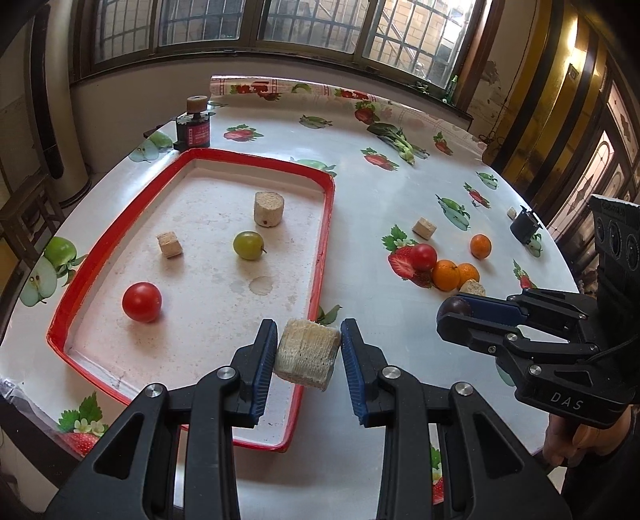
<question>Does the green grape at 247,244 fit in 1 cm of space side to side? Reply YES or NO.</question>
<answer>NO</answer>
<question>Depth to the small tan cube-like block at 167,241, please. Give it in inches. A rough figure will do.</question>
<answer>Approximately 8 in.</answer>
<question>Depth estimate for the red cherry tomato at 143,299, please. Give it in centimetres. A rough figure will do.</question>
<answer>Depth: 15 cm.</answer>
